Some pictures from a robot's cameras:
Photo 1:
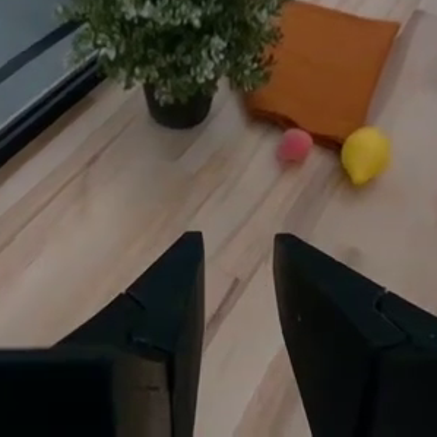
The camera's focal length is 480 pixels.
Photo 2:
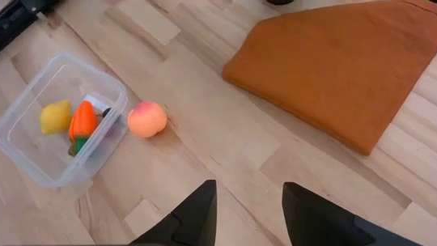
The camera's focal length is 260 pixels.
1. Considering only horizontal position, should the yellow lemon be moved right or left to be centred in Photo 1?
left
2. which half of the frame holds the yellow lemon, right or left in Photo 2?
left
